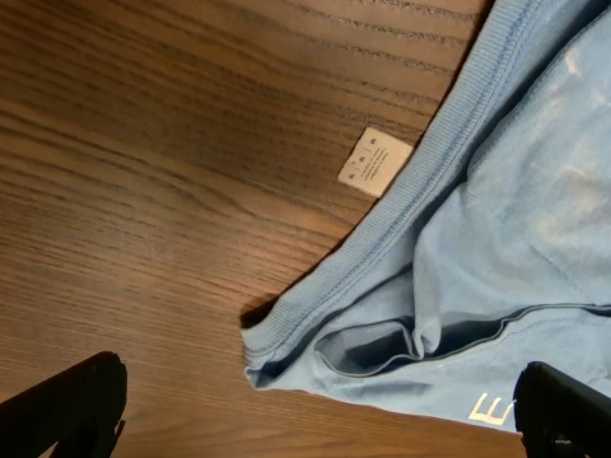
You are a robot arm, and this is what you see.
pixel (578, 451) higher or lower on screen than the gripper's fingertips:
lower
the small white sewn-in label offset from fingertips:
right by 0.023 metres, up by 0.022 metres, forward by 0.100 metres
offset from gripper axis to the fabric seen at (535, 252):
right by 0.104 metres, down by 0.027 metres
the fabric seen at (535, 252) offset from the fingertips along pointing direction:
0.106 metres
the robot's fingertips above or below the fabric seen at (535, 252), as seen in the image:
below
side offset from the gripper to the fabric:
right by 0.104 metres
